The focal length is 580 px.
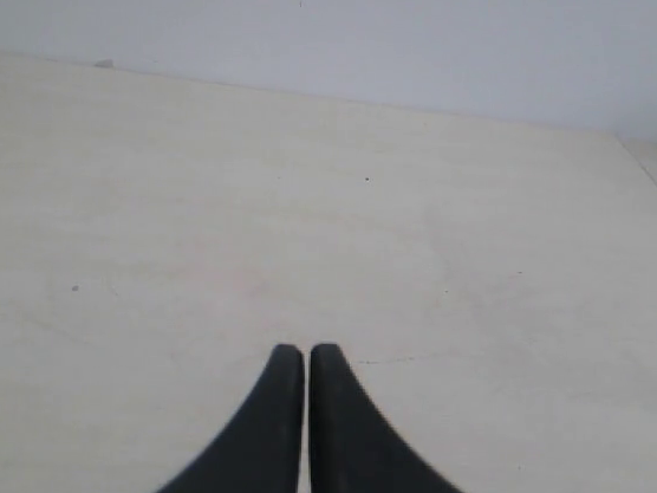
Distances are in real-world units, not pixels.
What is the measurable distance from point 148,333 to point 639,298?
364mm

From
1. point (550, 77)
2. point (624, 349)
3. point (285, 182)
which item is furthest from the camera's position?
point (550, 77)

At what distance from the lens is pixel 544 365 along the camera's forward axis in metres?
0.384

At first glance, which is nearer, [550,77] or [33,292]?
[33,292]

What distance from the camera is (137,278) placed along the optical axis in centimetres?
39.2

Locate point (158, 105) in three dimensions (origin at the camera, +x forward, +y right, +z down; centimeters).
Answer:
(61.0, -17.9, -14.9)

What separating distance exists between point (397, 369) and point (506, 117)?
1.461ft

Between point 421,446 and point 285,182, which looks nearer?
point 421,446

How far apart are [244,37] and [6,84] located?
251 millimetres

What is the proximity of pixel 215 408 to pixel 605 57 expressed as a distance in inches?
22.86

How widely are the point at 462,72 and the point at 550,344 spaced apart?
1.221ft

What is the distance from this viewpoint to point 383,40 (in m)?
0.638

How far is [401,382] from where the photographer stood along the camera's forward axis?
0.354m

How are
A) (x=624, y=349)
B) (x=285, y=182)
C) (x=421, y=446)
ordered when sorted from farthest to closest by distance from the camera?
(x=285, y=182), (x=624, y=349), (x=421, y=446)

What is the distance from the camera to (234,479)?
0.232 feet

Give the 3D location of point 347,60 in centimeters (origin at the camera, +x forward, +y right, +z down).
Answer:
(65.3, 2.2, -21.0)

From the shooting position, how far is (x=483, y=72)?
0.664 metres

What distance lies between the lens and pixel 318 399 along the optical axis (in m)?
0.094

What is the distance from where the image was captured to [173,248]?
423 mm

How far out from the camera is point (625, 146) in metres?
0.700

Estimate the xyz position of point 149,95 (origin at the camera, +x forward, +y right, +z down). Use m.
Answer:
(0.628, -0.195, -0.165)

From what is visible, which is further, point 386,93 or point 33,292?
point 386,93

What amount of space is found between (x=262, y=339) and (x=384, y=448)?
290 millimetres
